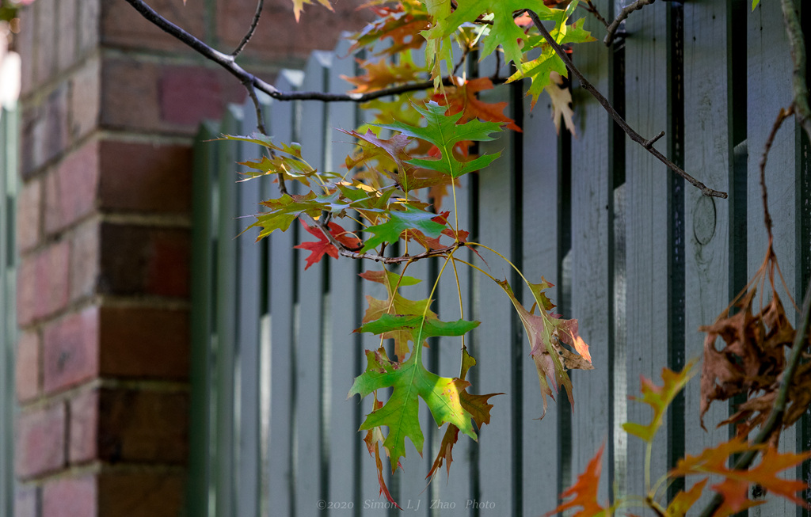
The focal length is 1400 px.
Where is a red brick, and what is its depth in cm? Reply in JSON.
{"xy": [150, 94], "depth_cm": 167.3}
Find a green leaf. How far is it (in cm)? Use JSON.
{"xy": [412, 384], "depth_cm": 94.4}
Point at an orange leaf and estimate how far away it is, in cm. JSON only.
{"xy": [473, 103], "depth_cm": 116.9}
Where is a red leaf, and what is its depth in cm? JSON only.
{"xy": [325, 243], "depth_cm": 105.5}
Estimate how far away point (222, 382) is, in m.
1.647
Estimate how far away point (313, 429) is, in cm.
145.8
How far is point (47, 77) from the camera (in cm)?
183.2
